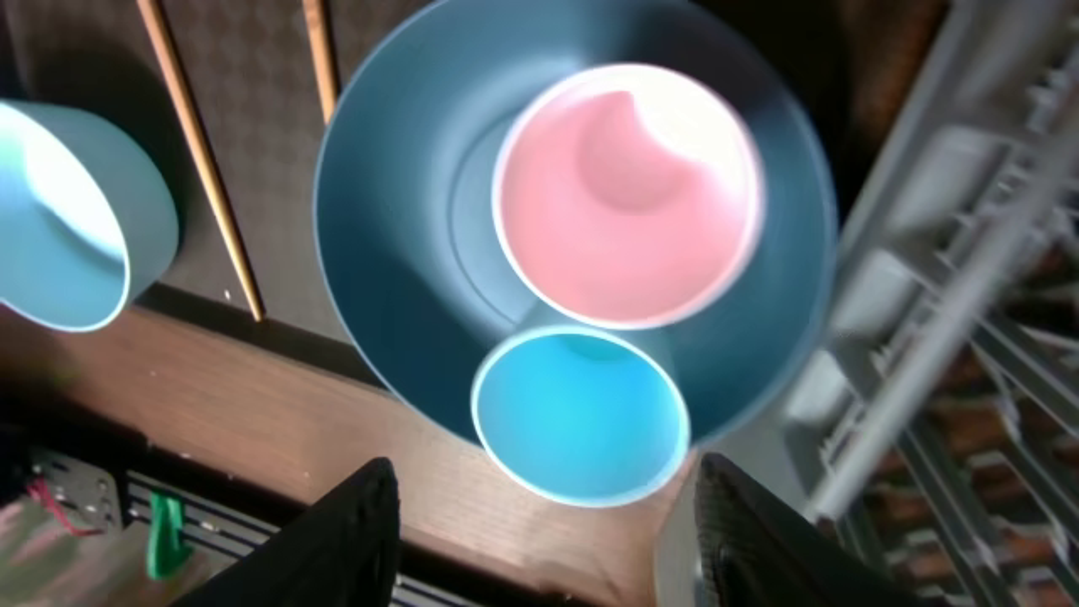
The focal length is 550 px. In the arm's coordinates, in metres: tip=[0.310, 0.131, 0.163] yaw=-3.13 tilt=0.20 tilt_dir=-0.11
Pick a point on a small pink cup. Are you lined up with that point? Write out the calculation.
Small pink cup: pixel (631, 179)
Where the gripper would land: (589, 305)
Offset right in the image: about 0.007 m
Offset up in the image: about 0.026 m
Image right, in the arm's axes = (cos(yaw), sin(yaw)) = (cos(-3.13), sin(-3.13)) = (-1.000, -0.012)
Image up, in the arm's axes = (-sin(yaw), cos(yaw)) = (0.012, -1.000)
Move = offset right * image right + offset up * image up = 0.007 * (-1.000, -0.012) + 0.026 * (0.012, -1.000) = (-0.007, -0.026) m
Goal = tip + move = (0.310, 0.131) + (-0.007, -0.026) = (0.303, 0.105) m
Distance to move = sqrt((-0.007)^2 + (-0.026)^2) = 0.027 m
Lined up (within 0.02 m)? 0.027 >= 0.02, so no
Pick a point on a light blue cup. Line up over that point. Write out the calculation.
Light blue cup: pixel (88, 209)
Where the gripper would land: (589, 305)
Offset right in the image: about -0.295 m
Offset up in the image: about -0.006 m (measured in the arm's xy plane; from this camera angle, the point appears above the landing spot)
Image right, in the arm's axes = (cos(yaw), sin(yaw)) = (cos(-3.13), sin(-3.13)) = (-1.000, -0.012)
Image up, in the arm's axes = (-sin(yaw), cos(yaw)) = (0.012, -1.000)
Move = offset right * image right + offset up * image up = -0.295 * (-1.000, -0.012) + (-0.006) * (0.012, -1.000) = (0.295, 0.010) m
Goal = tip + move = (0.310, 0.131) + (0.295, 0.010) = (0.605, 0.141) m
Distance to move = sqrt(0.295^2 + 0.010^2) = 0.295 m
Already lined up (within 0.02 m)? 0.295 >= 0.02, so no
